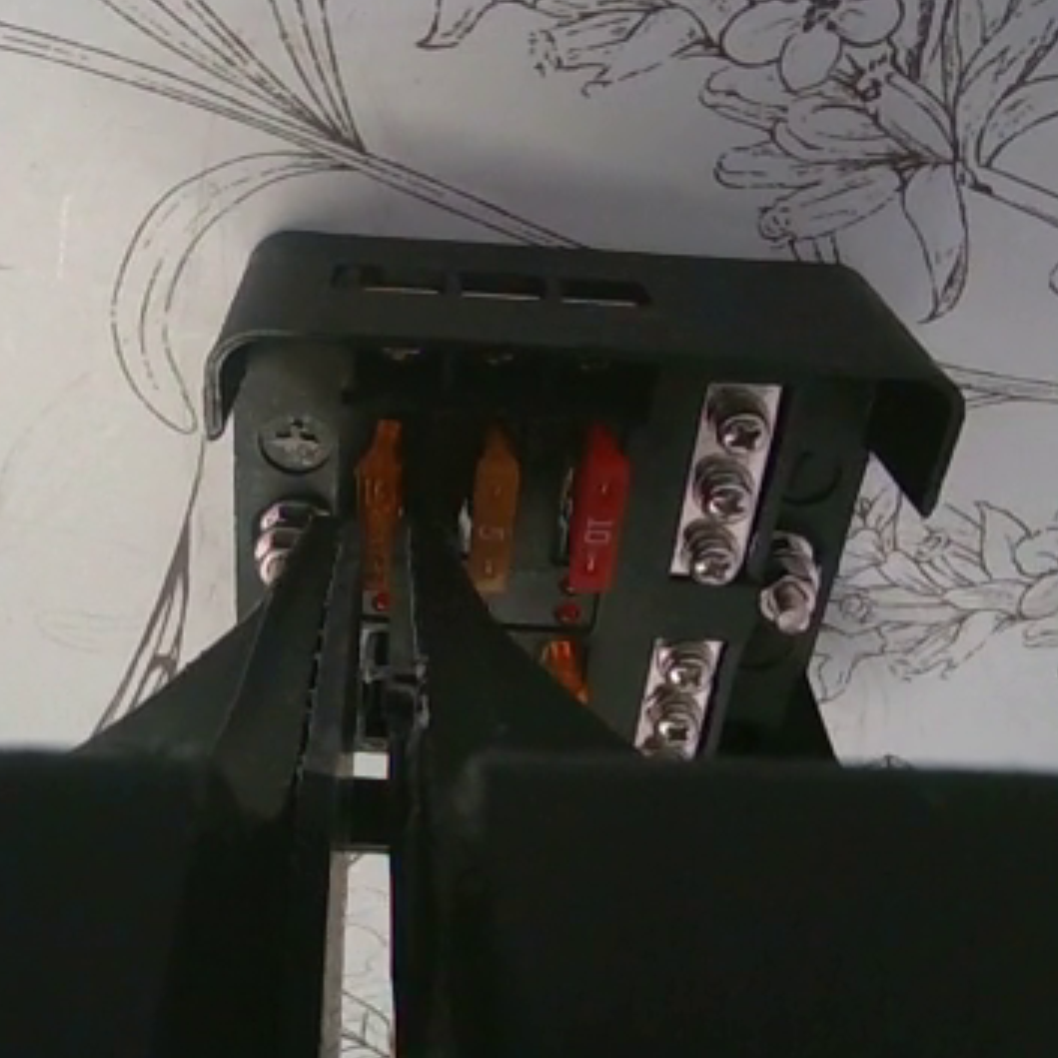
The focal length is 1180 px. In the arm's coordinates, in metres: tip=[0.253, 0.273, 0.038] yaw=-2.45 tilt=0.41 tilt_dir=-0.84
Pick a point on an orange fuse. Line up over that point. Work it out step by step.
Orange fuse: pixel (493, 487)
Going straight down, the gripper lands at: (353, 426)
Error right in the image ≈ 0.018 m
Error up in the image ≈ 0.008 m (measured in the arm's xy plane; from this camera angle, the point appears below the landing spot)
Image right, in the arm's axes = (cos(yaw), sin(yaw)) = (cos(-2.45), sin(-2.45)) = (-0.770, -0.638)
Image up, in the arm's axes = (-sin(yaw), cos(yaw)) = (0.638, -0.770)
Move = error right × image right + error up × image up = 0.018 × (-0.770, -0.638) + 0.008 × (0.638, -0.770) = (-0.009, -0.018) m
New position = tip + move = (0.253, 0.273) + (-0.009, -0.018) = (0.244, 0.255) m
Distance to move = √((-0.009)² + (-0.018)²) = 0.02012 m
Lined up already (within 0.02 m)? 0.02012 ≥ 0.02, so no
